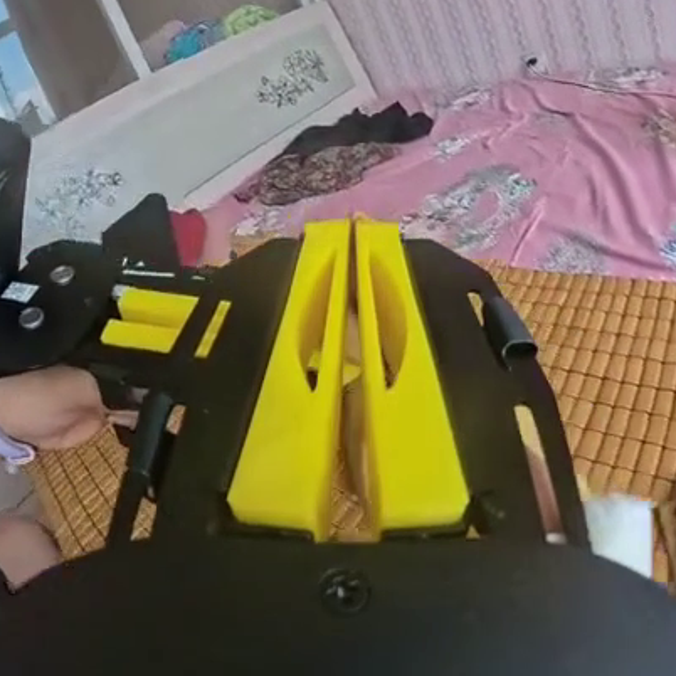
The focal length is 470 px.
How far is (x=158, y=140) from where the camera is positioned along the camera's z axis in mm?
1410

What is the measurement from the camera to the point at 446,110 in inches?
58.60

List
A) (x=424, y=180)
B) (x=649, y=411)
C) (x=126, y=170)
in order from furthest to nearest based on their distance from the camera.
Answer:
(x=126, y=170) > (x=424, y=180) > (x=649, y=411)

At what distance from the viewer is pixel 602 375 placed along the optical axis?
544mm

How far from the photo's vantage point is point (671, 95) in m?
0.93

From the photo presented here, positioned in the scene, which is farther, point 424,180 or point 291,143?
point 291,143

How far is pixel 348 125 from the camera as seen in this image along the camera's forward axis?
153.7 centimetres

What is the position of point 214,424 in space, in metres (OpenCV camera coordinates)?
(-0.019, 0.014, 0.074)

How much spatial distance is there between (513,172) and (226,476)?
109.9cm

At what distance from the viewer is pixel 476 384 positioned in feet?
0.26

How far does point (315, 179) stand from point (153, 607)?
1412 millimetres

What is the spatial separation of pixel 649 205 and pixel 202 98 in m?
1.44

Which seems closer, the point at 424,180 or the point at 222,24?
the point at 424,180

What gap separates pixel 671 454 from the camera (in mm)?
434

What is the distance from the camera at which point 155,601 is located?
0.168 feet

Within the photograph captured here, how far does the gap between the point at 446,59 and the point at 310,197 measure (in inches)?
36.10

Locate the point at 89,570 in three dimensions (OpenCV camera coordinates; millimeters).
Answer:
(-31, 31, 53)

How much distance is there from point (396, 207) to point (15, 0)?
1.49m

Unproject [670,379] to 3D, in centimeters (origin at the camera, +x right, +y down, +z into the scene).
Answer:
(39.7, 7.0, 49.2)

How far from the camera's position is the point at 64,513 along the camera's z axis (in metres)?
0.73

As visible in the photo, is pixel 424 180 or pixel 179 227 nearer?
pixel 179 227

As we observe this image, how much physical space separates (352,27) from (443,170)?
3.730 feet

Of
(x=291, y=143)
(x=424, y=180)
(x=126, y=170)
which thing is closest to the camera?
(x=424, y=180)
